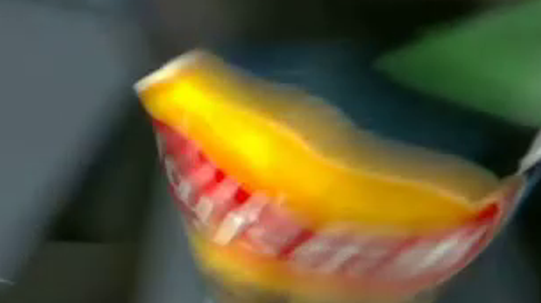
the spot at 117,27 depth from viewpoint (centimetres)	29.1
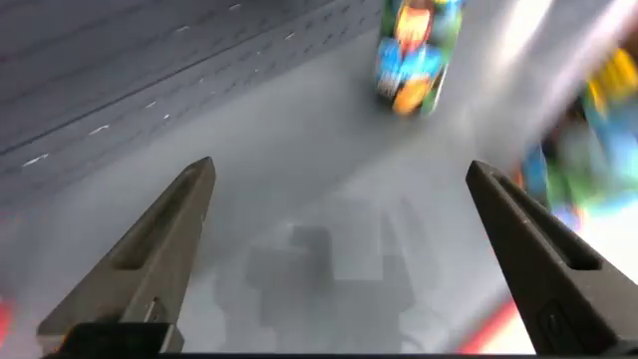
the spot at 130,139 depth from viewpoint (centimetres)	31.1
